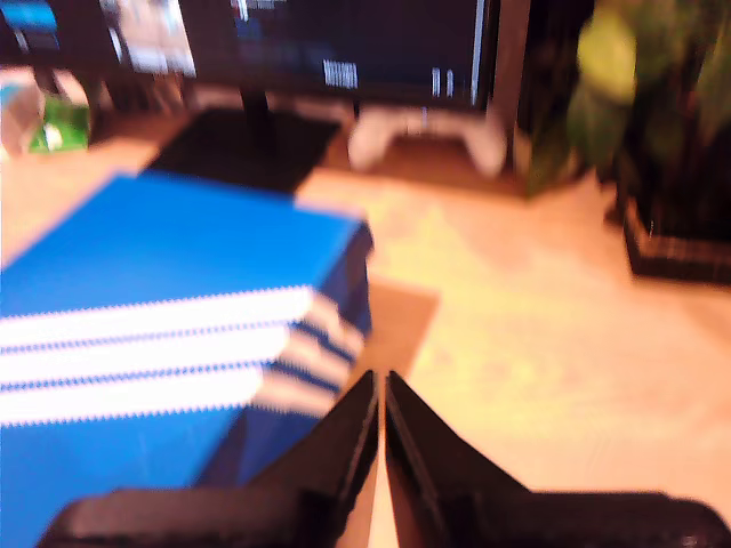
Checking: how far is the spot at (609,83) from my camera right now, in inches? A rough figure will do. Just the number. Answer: 13
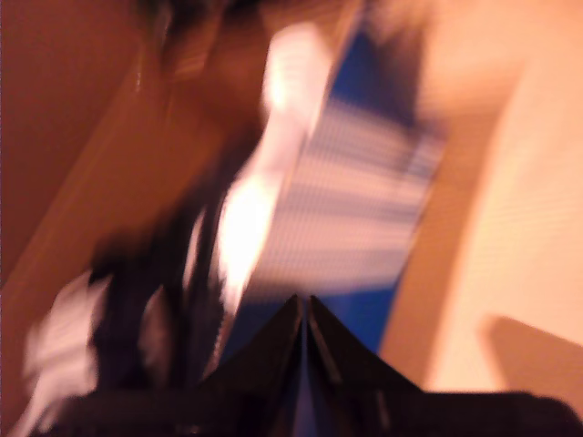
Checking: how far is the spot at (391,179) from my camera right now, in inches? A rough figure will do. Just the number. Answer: 9
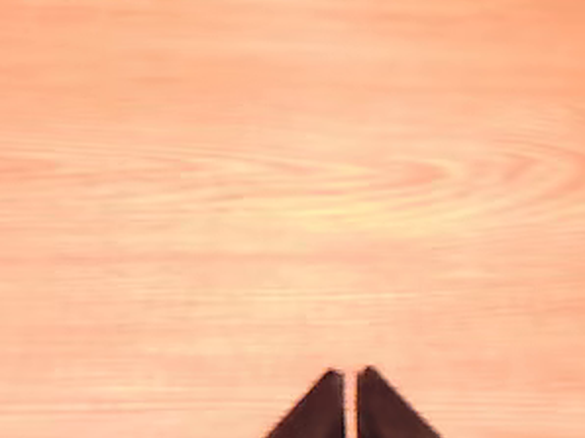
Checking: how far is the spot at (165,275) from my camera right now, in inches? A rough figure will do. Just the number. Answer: 12
